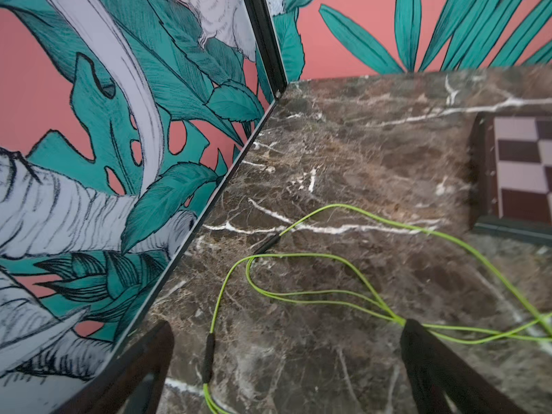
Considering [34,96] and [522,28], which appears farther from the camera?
[522,28]

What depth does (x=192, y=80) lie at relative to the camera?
0.342 metres

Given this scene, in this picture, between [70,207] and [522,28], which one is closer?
[70,207]

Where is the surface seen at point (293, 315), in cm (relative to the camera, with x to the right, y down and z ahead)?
(1.7, 9.6, 22.2)

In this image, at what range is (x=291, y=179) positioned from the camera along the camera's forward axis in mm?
326

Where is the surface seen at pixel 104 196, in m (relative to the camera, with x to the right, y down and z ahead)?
(-0.191, -0.012, 0.268)

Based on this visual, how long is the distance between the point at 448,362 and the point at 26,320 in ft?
1.093

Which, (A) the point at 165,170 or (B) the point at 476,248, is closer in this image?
(B) the point at 476,248

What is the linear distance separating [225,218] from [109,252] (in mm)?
137

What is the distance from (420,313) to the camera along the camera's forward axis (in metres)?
0.192

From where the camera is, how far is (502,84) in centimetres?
30.6

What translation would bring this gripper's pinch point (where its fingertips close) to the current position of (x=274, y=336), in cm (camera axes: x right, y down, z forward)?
(-0.5, 6.4, 12.1)

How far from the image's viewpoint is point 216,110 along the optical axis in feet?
1.288

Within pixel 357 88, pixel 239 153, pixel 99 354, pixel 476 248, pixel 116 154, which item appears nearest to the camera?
pixel 476 248

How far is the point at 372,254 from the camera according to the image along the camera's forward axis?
0.232 metres

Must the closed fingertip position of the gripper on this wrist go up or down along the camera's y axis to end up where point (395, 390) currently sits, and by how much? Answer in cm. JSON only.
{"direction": "down", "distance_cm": 7.8}

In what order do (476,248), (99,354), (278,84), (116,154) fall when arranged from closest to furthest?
1. (476,248)
2. (116,154)
3. (99,354)
4. (278,84)

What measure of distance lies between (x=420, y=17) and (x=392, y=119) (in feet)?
0.565

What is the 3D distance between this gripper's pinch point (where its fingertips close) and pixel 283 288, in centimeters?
14.7

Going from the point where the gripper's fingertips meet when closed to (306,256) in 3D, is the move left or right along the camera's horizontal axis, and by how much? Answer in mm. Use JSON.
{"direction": "right", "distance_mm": 30}

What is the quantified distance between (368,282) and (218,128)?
0.327m

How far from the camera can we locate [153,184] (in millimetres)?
316

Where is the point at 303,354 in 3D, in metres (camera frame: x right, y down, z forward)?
(0.024, 0.119, 0.202)

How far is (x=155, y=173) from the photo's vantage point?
0.315m

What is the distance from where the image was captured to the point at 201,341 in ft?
0.773

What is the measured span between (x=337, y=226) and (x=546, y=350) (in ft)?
0.572

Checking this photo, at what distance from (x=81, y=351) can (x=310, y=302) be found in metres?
0.267
